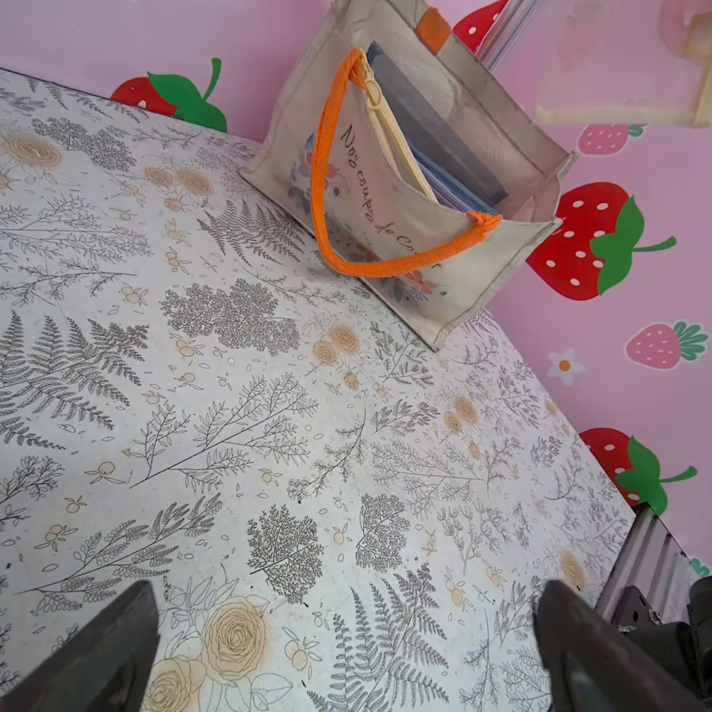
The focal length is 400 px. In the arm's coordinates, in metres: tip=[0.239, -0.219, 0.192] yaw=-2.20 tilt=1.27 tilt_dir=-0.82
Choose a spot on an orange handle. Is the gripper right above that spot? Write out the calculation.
Orange handle: at (321, 184)
Spot straight below the gripper: (182, 687)
Offset right in the picture ≈ 0.009 m
Offset up in the picture ≈ 0.369 m
Picture right, in the arm's axes = (cos(yaw), sin(yaw)) = (cos(-2.20), sin(-2.20)) = (-0.589, -0.808)
Picture up, in the arm's axes = (-sin(yaw), cos(yaw)) = (0.808, -0.589)
Move = offset right * picture right + offset up * picture up = 0.009 * (-0.589, -0.808) + 0.369 * (0.808, -0.589) = (0.293, -0.225) m
Target = tip + move = (0.239, -0.219) + (0.293, -0.225) = (0.532, -0.444) m
Distance to move = sqrt(0.293^2 + (-0.225)^2) = 0.369 m
Lined up (within 0.02 m)? 0.369 >= 0.02, so no
